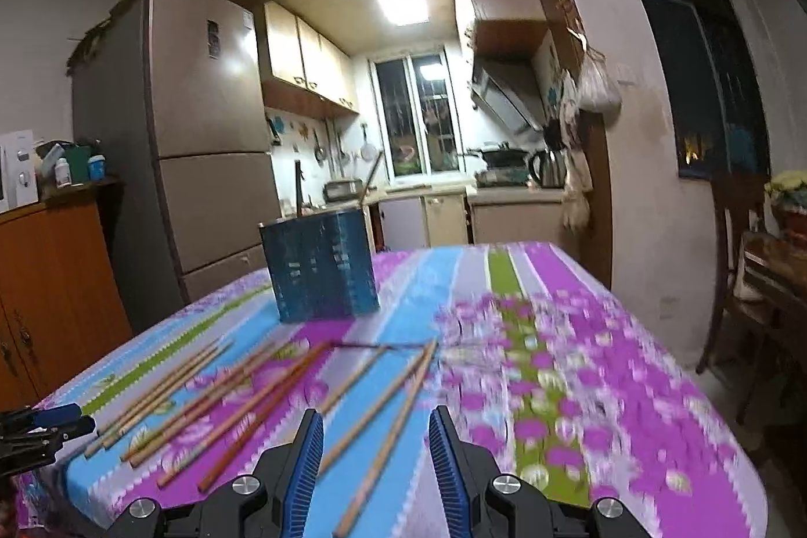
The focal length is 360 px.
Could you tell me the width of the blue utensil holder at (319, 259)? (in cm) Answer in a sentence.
Side to side, the width of the blue utensil holder at (319, 259) is about 13.8 cm.
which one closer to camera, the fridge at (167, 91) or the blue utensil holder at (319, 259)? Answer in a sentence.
Of the two, the fridge at (167, 91) and the blue utensil holder at (319, 259), the one nearest the camera is the blue utensil holder.
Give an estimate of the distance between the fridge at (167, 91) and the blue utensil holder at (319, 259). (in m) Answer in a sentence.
The actual distance between the fridge at (167, 91) and the blue utensil holder at (319, 259) is close to 0.860 m.
